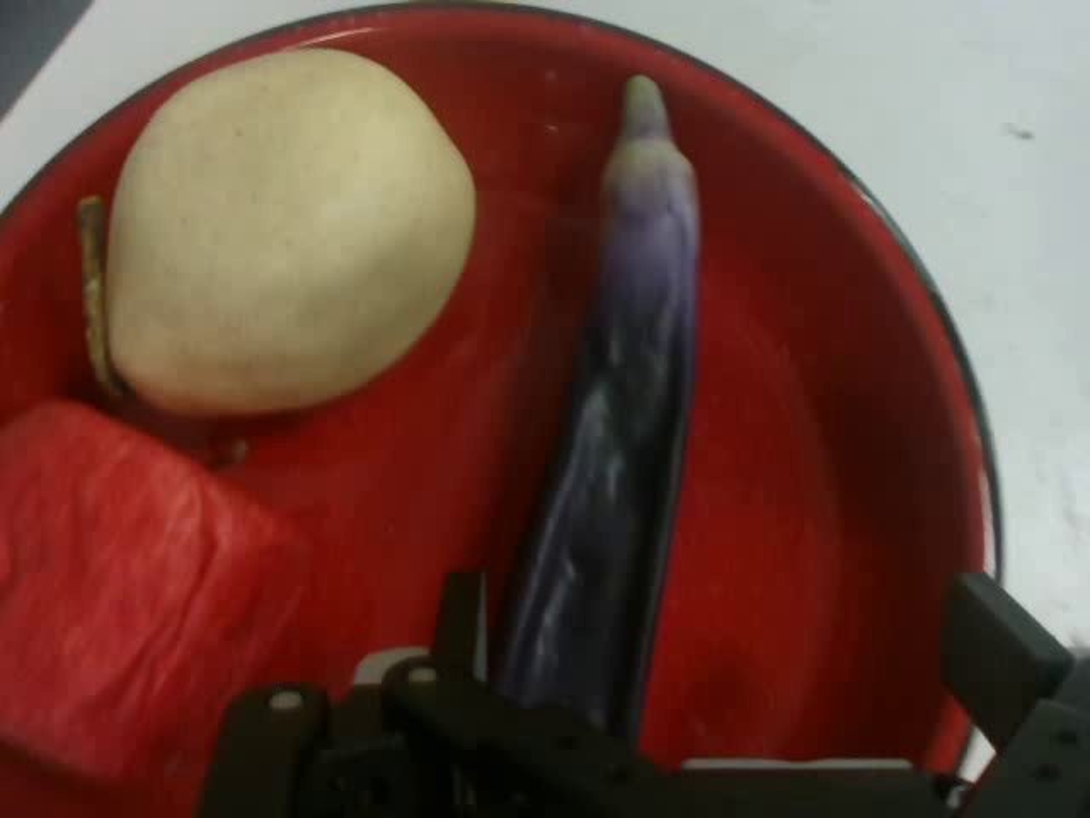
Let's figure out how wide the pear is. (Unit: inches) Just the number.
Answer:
3
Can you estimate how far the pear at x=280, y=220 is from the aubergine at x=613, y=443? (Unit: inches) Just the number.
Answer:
3
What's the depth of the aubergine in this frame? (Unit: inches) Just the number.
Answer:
9
